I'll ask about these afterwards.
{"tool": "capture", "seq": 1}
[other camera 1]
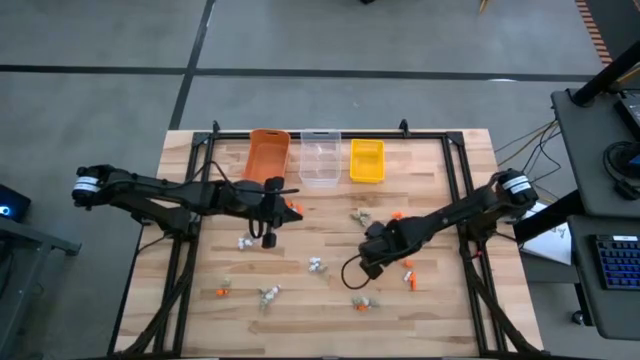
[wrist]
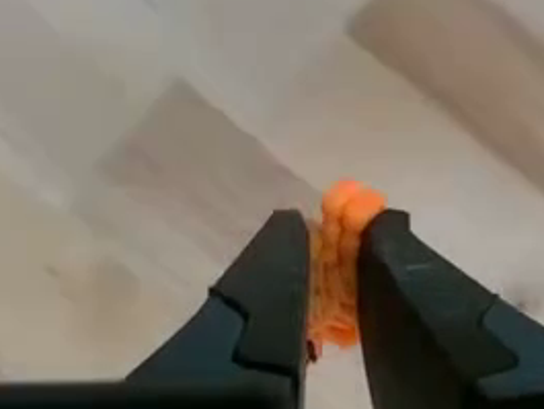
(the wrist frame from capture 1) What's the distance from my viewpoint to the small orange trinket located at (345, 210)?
Roughly 0.104 metres from the viewpoint.
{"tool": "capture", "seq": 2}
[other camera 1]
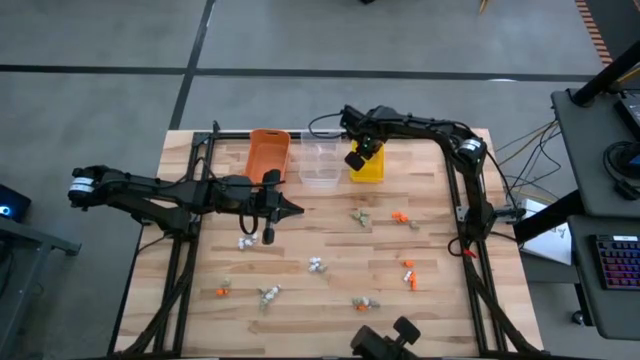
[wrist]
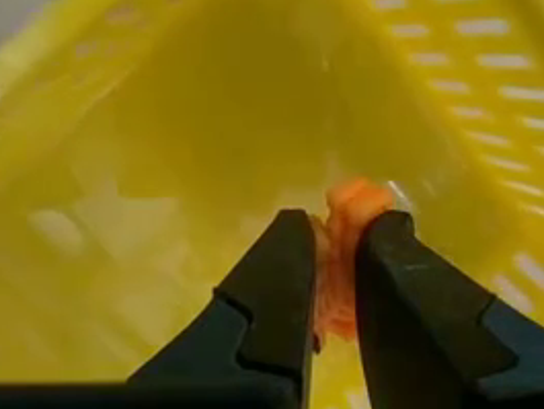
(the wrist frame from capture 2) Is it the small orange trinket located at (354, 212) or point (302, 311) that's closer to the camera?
That's point (302, 311).
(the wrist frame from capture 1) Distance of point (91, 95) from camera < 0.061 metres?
No.
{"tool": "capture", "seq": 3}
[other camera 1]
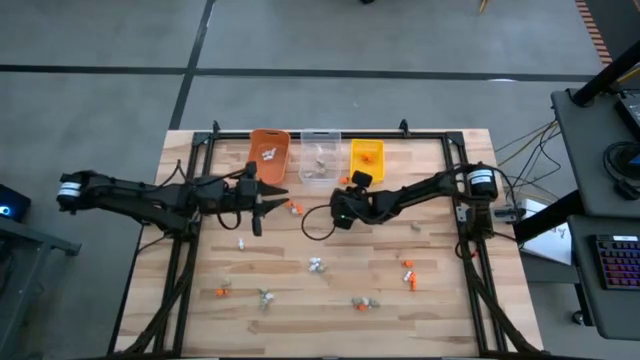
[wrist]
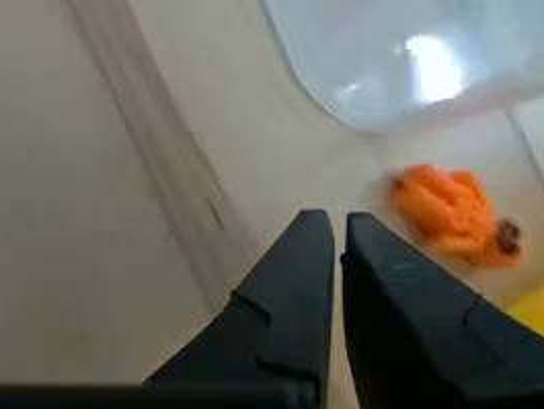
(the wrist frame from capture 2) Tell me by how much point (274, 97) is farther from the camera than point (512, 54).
Just about 0.037 metres.
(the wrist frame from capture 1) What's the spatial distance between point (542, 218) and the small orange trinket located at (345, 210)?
Just about 0.065 metres.
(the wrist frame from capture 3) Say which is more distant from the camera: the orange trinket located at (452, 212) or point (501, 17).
That would be point (501, 17).
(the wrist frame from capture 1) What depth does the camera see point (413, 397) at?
About 0.077 metres from the camera.
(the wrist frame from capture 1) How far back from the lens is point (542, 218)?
It's roughly 0.147 metres from the lens.
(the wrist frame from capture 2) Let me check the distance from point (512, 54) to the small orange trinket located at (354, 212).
The distance is about 0.035 metres.
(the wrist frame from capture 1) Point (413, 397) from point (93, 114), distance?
0.096 metres
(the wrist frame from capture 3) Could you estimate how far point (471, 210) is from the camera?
I'd estimate 0.158 metres.
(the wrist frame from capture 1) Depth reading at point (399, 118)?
Its depth is about 0.141 metres.
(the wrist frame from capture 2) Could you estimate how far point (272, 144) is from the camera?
It's roughly 0.142 metres from the lens.
